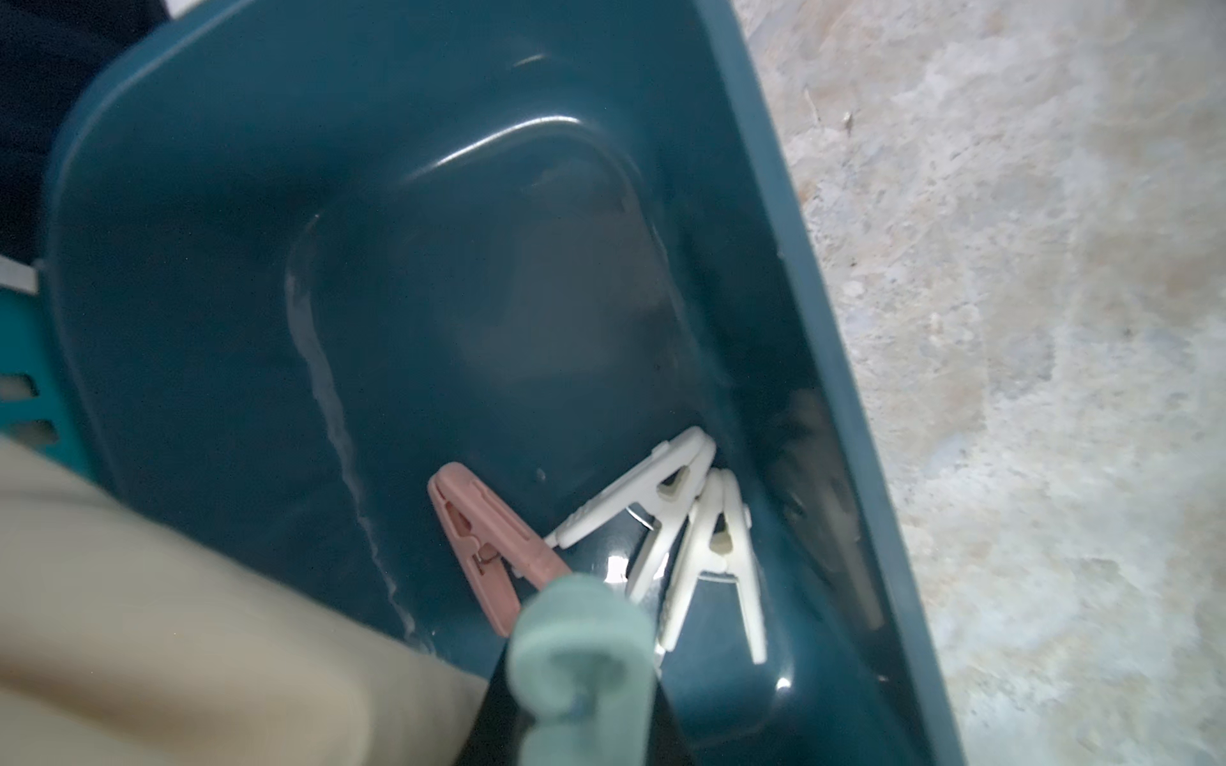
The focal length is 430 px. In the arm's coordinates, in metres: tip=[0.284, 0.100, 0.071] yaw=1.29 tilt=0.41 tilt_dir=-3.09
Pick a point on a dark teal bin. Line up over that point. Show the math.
Dark teal bin: pixel (198, 264)
Where the gripper would land: (611, 529)
Offset right in the picture: about -0.120 m
Offset up in the picture: about 0.080 m
Picture right, in the arm's axes = (cos(yaw), sin(yaw)) = (cos(1.29), sin(1.29)) = (0.277, 0.961)
Picture up, in the arm's axes = (-sin(yaw), cos(yaw)) = (-0.961, 0.277)
Move = offset right * picture right + offset up * picture up = -0.120 * (0.277, 0.961) + 0.080 * (-0.961, 0.277) = (-0.110, -0.093) m
New position = tip + move = (0.284, 0.100) + (-0.110, -0.093) = (0.174, 0.007) m
Length of the move = sqrt((-0.110)^2 + (-0.093)^2) = 0.144 m
Lined up to begin with (within 0.02 m)? 0.144 >= 0.02, so no
